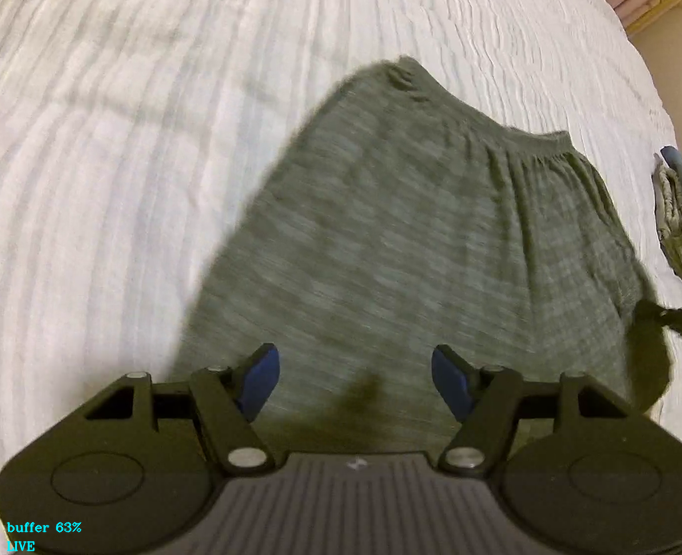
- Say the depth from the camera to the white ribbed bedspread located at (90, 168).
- 6.8 in
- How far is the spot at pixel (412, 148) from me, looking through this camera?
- 10.1 in
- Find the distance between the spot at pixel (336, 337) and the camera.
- 7.9 in
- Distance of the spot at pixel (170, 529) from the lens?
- 1.7 in
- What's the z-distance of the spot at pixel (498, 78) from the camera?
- 14.0 in
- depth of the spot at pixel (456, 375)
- 4.2 in
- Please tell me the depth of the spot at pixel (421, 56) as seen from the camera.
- 12.1 in
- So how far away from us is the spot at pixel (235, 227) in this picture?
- 8.0 in
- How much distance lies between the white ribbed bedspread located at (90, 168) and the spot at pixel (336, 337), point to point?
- 6.9 in
